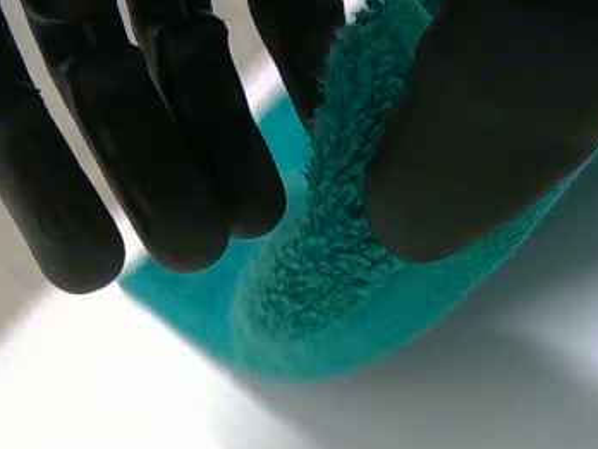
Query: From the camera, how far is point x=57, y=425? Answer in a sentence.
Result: Seen from the camera, point x=57, y=425 lies at a depth of 38.1 cm.
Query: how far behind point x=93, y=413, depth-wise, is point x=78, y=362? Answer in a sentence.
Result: The depth of point x=78, y=362 minus the depth of point x=93, y=413 comes out to 7.4 cm.
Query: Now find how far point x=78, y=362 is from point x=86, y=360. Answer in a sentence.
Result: The real-world distance between point x=86, y=360 and point x=78, y=362 is approximately 1.4 cm.
